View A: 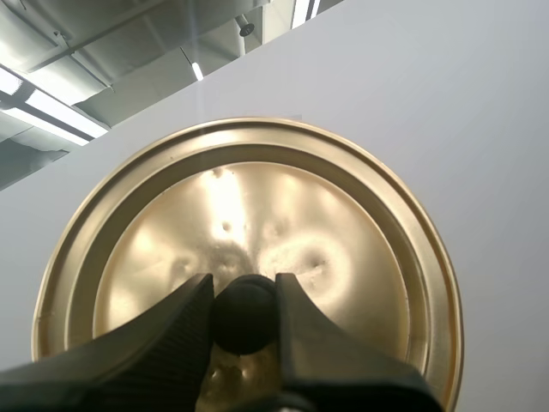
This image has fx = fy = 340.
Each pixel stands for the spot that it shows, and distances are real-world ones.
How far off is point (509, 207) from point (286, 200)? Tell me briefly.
Going straight from point (286, 200) to point (509, 207) covers 28 centimetres.
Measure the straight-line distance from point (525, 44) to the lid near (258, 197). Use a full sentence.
Between point (525, 44) and the lid near (258, 197), the distance is 37 centimetres.
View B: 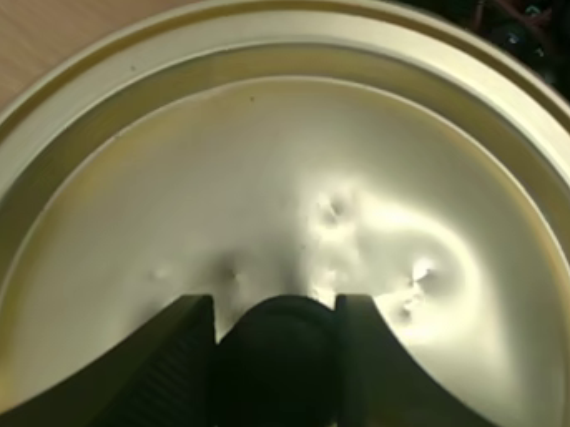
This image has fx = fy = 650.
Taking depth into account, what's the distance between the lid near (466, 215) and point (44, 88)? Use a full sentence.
A straight line from the lid near (466, 215) to point (44, 88) would be 10 centimetres long.
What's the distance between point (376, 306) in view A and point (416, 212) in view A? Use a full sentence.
Point (376, 306) in view A and point (416, 212) in view A sit about 4 centimetres from each other.
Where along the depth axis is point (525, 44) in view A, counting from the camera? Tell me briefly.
Point (525, 44) in view A sits 35 centimetres from the camera.
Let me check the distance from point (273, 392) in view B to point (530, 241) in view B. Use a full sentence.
The Euclidean distance from point (273, 392) in view B to point (530, 241) in view B measures 7 centimetres.
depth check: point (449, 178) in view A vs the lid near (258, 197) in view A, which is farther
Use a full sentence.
Between point (449, 178) in view A and the lid near (258, 197) in view A, the object deeper in the scene is point (449, 178) in view A.
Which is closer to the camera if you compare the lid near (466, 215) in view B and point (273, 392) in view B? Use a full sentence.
Looking at the lid near (466, 215) in view B and point (273, 392) in view B, what sits nearer the lens is point (273, 392) in view B.
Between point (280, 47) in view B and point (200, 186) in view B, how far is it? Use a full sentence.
The distance from point (200, 186) in view B to point (280, 47) in view B is 4 centimetres.
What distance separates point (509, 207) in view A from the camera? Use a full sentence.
From the lens, point (509, 207) in view A is about 32 centimetres away.
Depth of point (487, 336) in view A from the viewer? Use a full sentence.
Measured from the camera, point (487, 336) in view A is 32 centimetres away.
